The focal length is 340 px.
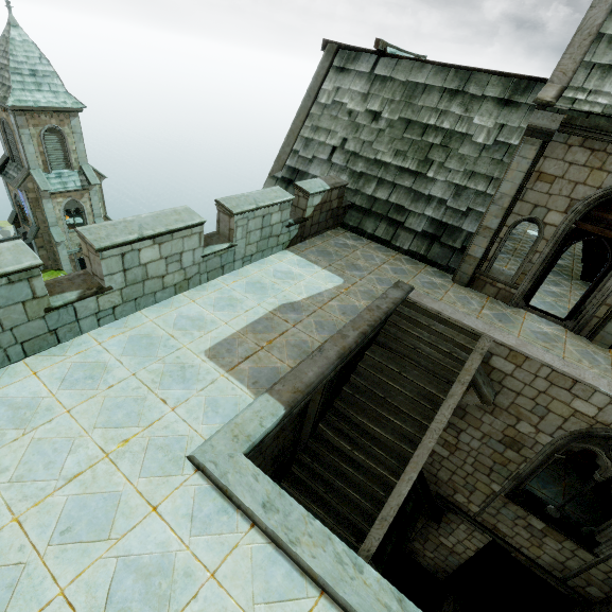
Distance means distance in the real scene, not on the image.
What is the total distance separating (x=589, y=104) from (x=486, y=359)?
241 inches

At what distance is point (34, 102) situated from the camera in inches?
1059

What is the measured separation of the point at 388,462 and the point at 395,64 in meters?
13.6

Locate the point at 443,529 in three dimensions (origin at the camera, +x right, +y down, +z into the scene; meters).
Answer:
(4.99, 8.13, 12.24)

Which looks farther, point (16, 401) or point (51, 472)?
point (16, 401)

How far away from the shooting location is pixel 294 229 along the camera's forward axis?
34.9 feet

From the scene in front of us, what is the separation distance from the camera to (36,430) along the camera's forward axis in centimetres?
468

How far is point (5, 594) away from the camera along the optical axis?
3.28 metres

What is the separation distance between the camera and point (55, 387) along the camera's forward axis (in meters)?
5.28

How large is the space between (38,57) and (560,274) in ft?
127

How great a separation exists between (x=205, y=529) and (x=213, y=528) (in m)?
0.10

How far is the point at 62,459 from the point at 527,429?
33.7ft

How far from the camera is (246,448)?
4960mm

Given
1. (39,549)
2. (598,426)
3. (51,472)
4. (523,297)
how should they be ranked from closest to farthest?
1. (39,549)
2. (51,472)
3. (598,426)
4. (523,297)

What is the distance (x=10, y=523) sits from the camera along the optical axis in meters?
3.76

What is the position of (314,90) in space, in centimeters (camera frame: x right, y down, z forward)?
(33, -879, 1410)

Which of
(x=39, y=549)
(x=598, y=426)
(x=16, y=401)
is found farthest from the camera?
(x=598, y=426)

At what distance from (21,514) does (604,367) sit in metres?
11.6

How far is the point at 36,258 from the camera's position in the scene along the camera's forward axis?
203 inches

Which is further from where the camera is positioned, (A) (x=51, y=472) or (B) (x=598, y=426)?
(B) (x=598, y=426)

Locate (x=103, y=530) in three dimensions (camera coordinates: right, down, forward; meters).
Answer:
(-2.38, 2.64, 3.87)

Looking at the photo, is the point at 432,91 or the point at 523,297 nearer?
the point at 523,297

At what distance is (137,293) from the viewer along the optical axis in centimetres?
689
